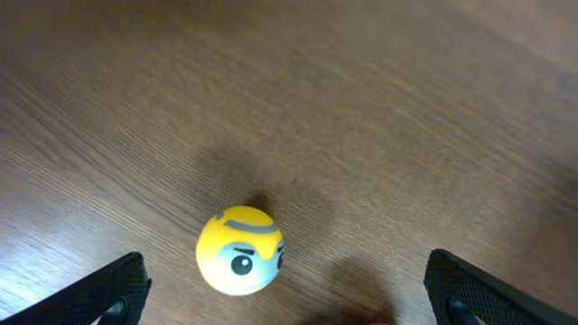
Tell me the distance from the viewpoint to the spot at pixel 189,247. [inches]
9 in
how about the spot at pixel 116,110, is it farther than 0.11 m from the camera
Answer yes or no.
yes
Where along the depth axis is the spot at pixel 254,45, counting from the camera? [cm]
24 cm
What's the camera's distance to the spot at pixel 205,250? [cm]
18 cm
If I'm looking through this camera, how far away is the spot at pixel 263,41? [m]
0.24 m
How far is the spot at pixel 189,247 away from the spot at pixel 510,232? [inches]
10 in
